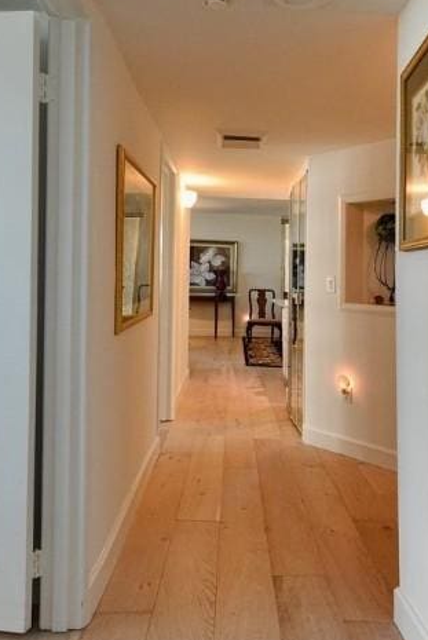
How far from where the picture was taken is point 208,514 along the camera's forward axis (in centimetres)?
290

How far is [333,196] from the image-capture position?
4.14m

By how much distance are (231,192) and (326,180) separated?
211 cm

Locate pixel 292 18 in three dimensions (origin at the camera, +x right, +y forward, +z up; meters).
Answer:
(0.27, 2.09, 1.04)

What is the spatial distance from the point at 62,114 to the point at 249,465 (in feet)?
8.15

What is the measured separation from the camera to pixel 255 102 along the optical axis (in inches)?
120

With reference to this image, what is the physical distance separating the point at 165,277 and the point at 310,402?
1525 millimetres

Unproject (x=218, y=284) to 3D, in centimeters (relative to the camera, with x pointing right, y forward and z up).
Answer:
(9, 1059, 62)

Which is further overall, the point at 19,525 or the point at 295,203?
the point at 295,203

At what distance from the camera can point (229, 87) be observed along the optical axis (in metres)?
2.83

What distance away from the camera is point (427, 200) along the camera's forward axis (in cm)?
169

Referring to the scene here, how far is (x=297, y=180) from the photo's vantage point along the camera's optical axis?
16.7 feet

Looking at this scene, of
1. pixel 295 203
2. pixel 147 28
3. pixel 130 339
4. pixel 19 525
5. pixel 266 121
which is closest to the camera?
pixel 19 525

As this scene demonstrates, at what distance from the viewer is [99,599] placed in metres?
2.07

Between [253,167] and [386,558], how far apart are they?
3.27 meters

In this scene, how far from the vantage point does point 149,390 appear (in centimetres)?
350

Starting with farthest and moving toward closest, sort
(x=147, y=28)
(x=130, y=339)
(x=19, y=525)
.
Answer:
(x=130, y=339), (x=147, y=28), (x=19, y=525)

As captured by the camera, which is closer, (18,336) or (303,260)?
(18,336)

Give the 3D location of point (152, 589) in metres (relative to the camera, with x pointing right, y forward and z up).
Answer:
(-0.23, 2.15, -1.00)

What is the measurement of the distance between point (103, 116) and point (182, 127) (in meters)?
1.55

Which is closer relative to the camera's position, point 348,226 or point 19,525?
point 19,525

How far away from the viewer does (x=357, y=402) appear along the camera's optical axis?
3.92 meters

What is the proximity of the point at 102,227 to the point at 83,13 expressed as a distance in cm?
67
